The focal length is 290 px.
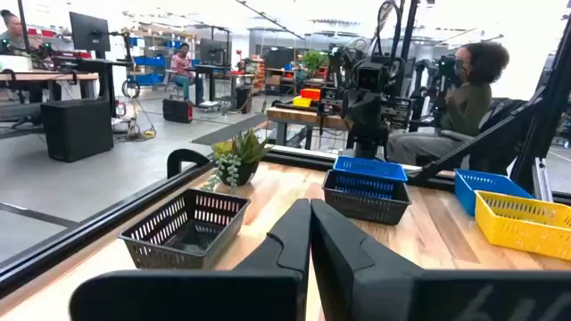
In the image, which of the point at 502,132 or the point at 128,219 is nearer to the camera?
the point at 128,219

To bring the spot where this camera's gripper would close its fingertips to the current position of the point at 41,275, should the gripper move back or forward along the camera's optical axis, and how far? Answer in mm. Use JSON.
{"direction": "forward", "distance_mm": 201}

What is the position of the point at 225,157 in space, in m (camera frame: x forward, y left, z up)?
(0.595, 0.128, 0.011)

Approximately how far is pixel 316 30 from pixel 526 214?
394.1 centimetres

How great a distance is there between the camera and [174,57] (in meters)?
4.113

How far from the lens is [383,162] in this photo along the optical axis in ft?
2.237

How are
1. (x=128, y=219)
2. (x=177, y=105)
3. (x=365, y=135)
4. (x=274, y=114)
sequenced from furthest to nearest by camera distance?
(x=177, y=105) > (x=274, y=114) > (x=365, y=135) > (x=128, y=219)

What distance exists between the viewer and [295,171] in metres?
0.743

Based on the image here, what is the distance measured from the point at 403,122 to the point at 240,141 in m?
0.329

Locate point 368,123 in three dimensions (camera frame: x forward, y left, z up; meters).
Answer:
(0.683, -0.191, 0.093)

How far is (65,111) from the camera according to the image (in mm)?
2464

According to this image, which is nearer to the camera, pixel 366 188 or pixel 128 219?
pixel 128 219

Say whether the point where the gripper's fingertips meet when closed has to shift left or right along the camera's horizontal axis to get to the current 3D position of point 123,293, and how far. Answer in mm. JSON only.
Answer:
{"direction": "left", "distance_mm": 29}

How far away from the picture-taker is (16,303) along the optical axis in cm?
27.4

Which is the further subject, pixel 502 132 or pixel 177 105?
pixel 177 105

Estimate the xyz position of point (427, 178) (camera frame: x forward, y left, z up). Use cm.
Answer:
(71.5, -34.9, -3.9)

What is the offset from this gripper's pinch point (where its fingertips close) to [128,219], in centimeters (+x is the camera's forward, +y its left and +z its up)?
(33.2, 25.5, -6.9)

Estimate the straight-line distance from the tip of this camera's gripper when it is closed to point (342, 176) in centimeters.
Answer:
51.4

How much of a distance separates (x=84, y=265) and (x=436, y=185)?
2.344 feet

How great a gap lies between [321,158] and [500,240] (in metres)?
0.453

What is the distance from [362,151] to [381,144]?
4.9cm

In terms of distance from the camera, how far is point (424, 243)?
1.525 feet

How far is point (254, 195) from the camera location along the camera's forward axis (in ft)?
1.903

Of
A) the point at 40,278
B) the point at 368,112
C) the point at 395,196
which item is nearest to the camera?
the point at 40,278

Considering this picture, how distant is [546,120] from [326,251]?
0.778 metres

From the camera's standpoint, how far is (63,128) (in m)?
2.482

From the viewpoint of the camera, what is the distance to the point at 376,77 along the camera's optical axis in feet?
1.988
